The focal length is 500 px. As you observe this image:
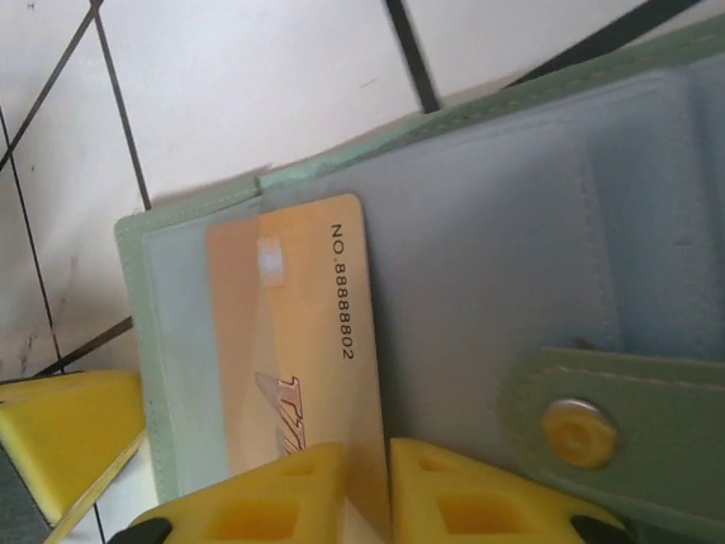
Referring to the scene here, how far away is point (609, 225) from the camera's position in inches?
2.71

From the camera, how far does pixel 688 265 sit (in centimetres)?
6.4

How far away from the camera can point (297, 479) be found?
2.89 inches

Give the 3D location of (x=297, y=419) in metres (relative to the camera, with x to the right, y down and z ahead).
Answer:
(-0.014, 0.031, 0.104)

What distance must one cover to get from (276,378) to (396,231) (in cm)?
4.3

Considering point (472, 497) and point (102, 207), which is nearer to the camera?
point (472, 497)

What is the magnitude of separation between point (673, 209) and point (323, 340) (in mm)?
62

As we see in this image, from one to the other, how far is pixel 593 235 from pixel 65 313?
0.673 feet

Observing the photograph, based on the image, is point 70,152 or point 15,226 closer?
point 70,152

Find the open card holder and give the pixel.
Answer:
(486,277)

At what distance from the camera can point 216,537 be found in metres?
0.06

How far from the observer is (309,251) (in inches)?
3.89

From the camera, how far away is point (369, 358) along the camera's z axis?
0.09 meters

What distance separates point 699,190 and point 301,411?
0.258 feet

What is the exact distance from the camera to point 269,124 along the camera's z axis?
11.7 cm

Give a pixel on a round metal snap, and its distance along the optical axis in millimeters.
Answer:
(581, 431), 68 millimeters

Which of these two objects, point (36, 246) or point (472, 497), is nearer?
point (472, 497)

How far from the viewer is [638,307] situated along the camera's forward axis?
0.07 meters

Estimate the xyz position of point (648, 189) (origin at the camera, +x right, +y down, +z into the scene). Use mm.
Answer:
(38, -11, 66)
